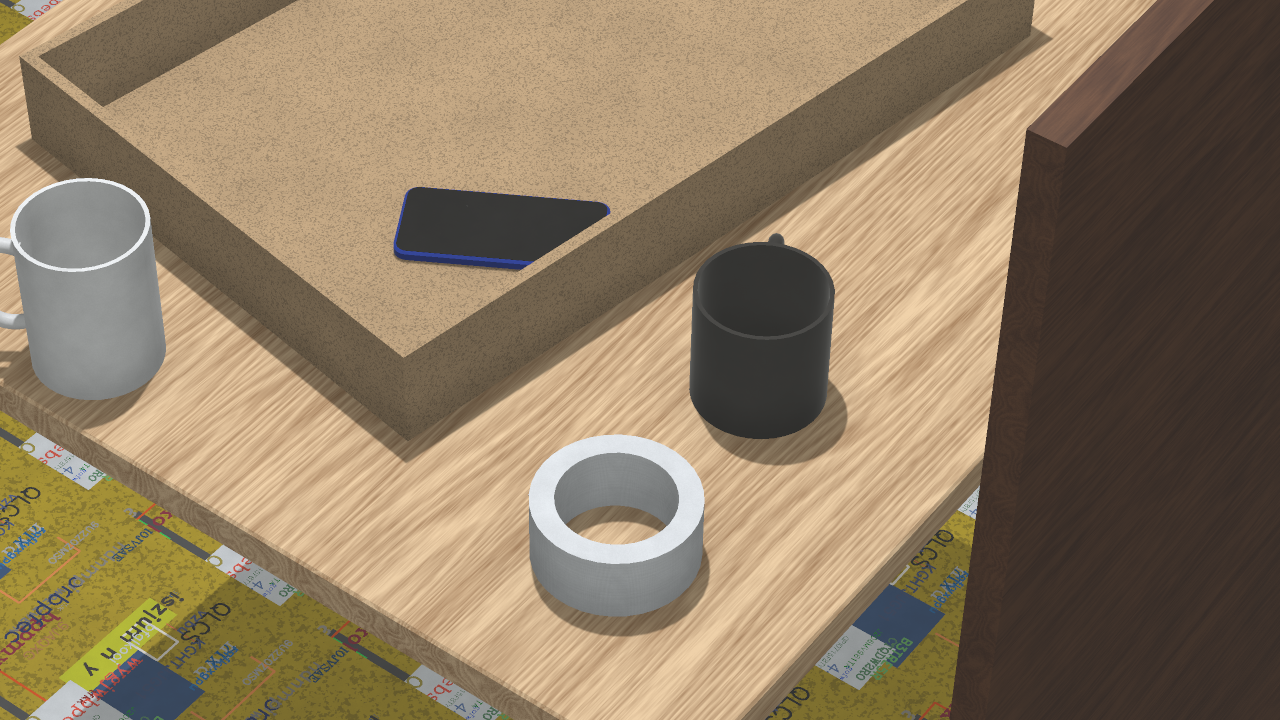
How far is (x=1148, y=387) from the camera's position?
161.5 centimetres

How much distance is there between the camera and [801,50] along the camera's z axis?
234.5 centimetres

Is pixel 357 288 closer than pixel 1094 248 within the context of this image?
No

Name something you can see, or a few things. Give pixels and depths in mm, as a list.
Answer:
- phone [487,226]: 2194 mm

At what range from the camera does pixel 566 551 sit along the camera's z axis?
193.7cm

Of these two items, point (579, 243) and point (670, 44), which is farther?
point (670, 44)

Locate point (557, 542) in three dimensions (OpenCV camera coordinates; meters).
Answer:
(-0.049, 0.109, 1.942)

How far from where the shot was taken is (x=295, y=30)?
2352 mm

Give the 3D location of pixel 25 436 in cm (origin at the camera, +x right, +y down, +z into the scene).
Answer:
(-61.6, 7.7, 325.0)

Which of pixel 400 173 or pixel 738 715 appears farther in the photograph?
pixel 400 173

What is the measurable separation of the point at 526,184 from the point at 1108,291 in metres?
0.80

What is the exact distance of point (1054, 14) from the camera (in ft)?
7.82

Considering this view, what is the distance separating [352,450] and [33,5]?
181.5 cm

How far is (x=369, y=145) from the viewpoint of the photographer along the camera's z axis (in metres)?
2.26

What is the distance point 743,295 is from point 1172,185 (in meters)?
0.62

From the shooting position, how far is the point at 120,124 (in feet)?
7.11

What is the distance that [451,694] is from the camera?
3023 millimetres
